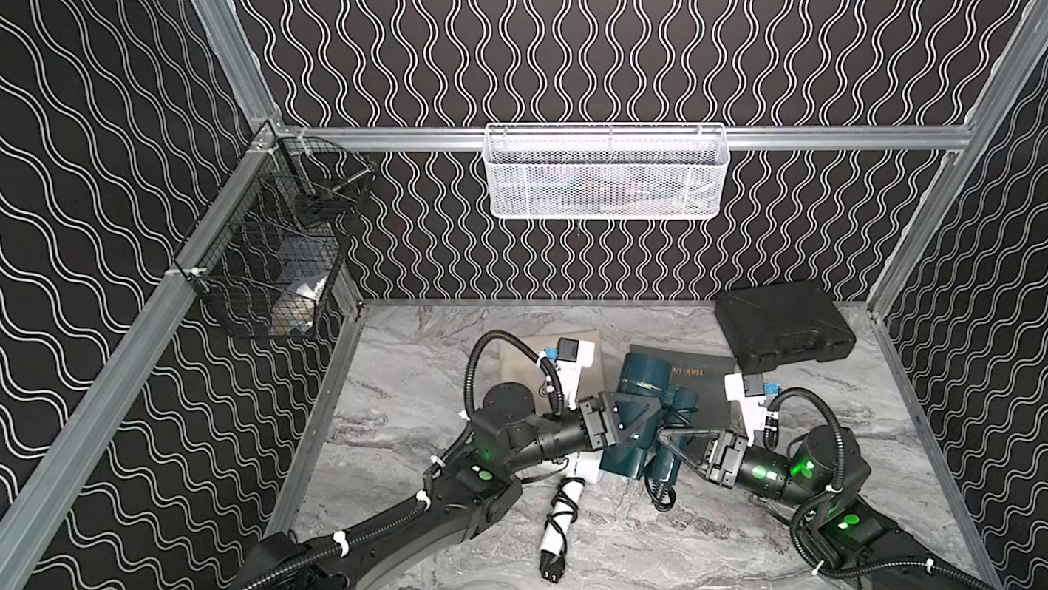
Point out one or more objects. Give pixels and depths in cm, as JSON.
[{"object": "white hair dryer", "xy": [552, 559], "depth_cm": 86.0}, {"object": "white wire basket", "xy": [517, 184], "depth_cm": 88.6}, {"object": "black wire basket", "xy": [287, 219], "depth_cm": 102.0}, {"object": "black plastic case", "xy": [775, 324], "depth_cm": 111.8}]
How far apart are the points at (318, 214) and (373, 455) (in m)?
0.43
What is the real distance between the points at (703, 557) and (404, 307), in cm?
81.8
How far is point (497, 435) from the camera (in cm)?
58.3
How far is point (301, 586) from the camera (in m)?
0.46
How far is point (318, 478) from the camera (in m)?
0.97
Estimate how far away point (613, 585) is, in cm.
85.8
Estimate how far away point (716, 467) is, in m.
0.64
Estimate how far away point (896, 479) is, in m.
0.97
